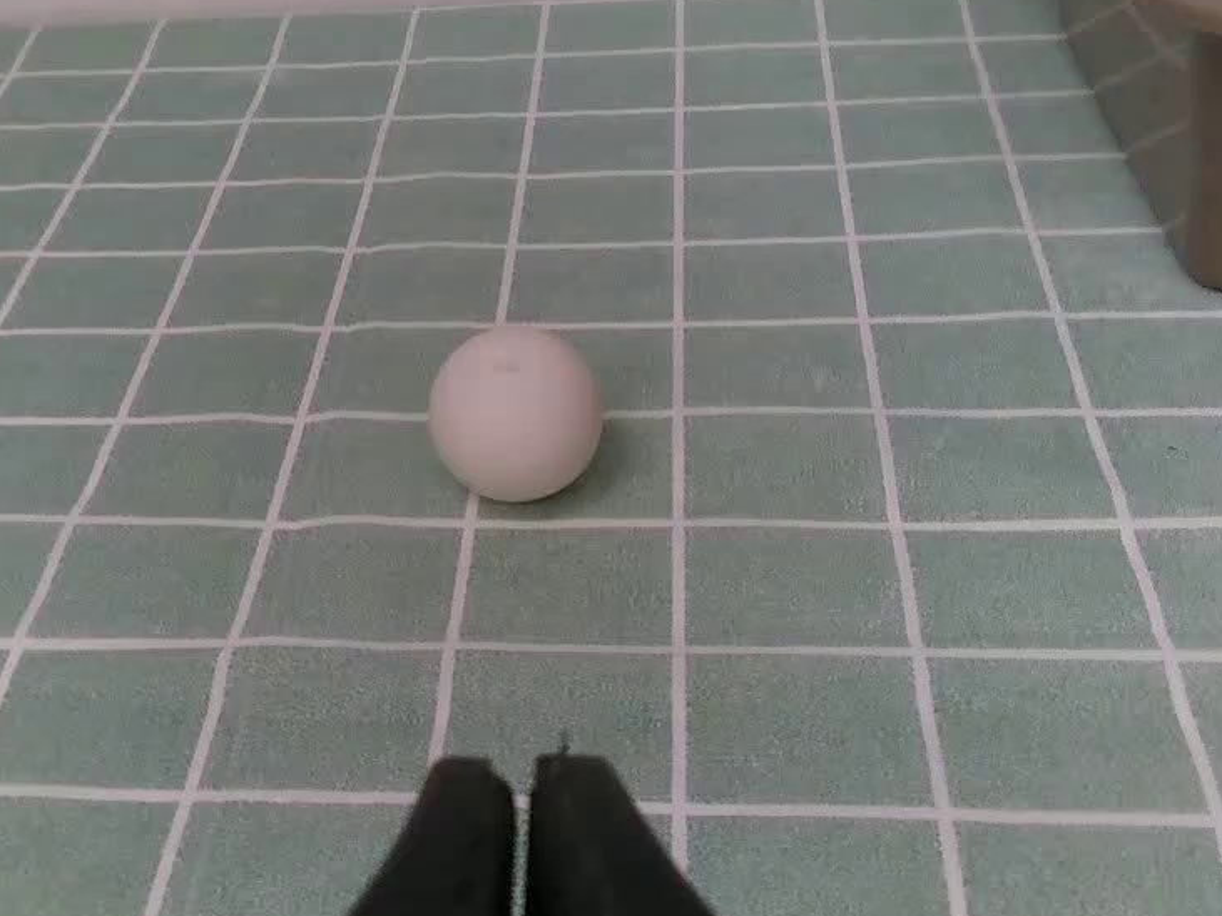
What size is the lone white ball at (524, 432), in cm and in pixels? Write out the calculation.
Actual size ≈ 4.8 cm
Opposite edges: (476, 336), (555, 493)
Apparent size = √((555 − 476)² + (493 − 336)²) = 176 px
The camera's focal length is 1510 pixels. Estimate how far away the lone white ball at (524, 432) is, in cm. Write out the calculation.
Depth = focal length × actual size / apparent size = 1510 × 4.8 / 176 = 41.2 cm
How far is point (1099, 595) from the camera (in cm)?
38.7
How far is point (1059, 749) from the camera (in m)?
0.355
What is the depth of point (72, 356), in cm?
50.8
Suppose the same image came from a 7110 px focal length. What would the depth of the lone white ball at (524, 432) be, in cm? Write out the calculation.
Depth = focal length × actual size / apparent size = 7110 × 4.8 / 176 = 193.9 cm
